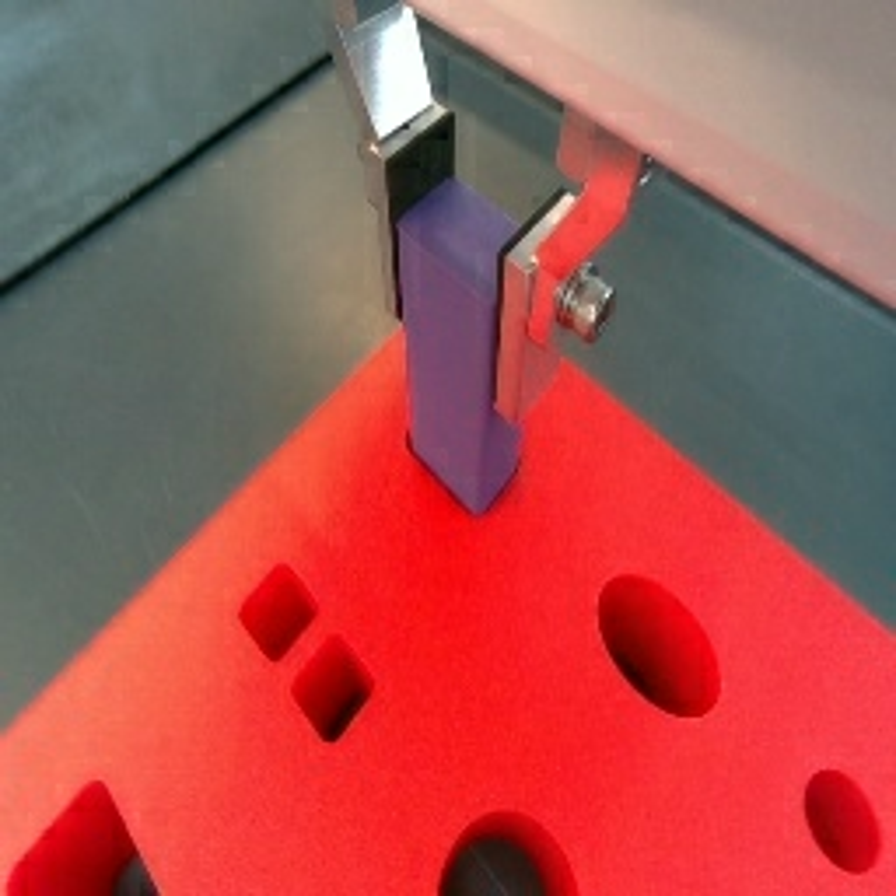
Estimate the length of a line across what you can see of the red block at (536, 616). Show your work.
Physical span ≈ 22.1 cm
Edges: (120, 616), (869, 616)
Span in the image = 869 - 120 = 749 px
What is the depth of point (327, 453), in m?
0.184
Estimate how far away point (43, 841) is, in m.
0.139
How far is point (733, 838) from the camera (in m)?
0.135
